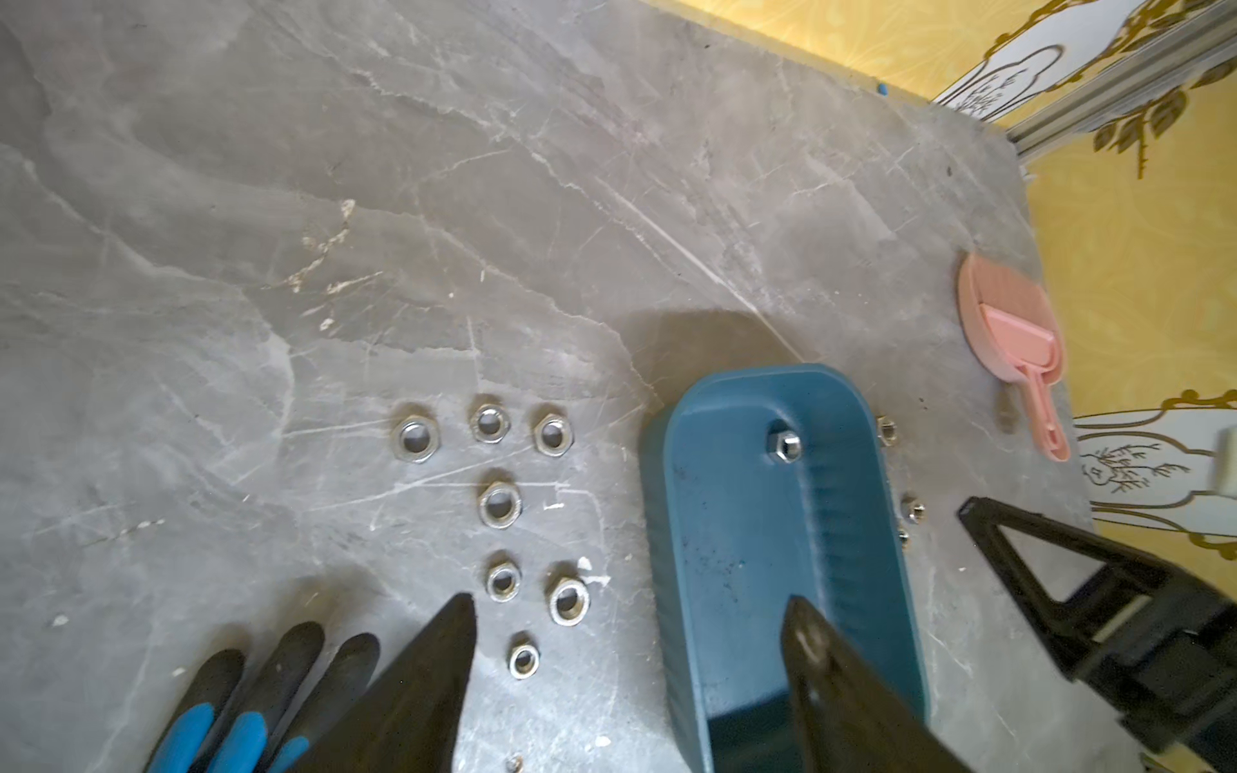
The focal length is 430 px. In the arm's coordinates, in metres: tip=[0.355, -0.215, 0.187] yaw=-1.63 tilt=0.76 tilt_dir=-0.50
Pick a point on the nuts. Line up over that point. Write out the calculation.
Nuts: at (497, 504)
Where the gripper would land: (510, 529)
Error right in the image ≈ -0.007 m
Error up in the image ≈ 0.014 m
Image right, in the arm's axes = (cos(yaw), sin(yaw)) = (cos(-1.63), sin(-1.63)) = (-0.059, -0.998)
Image up, in the arm's axes = (-sin(yaw), cos(yaw)) = (0.998, -0.059)
Move = error right * image right + error up * image up = -0.007 * (-0.059, -0.998) + 0.014 * (0.998, -0.059) = (0.014, 0.006) m
New position = tip + move = (0.355, -0.215) + (0.014, 0.006) = (0.369, -0.209) m
Length of the move = sqrt(0.014^2 + 0.006^2) = 0.015 m
Lined up before the move (within 0.02 m)? 0.015 < 0.02, so yes
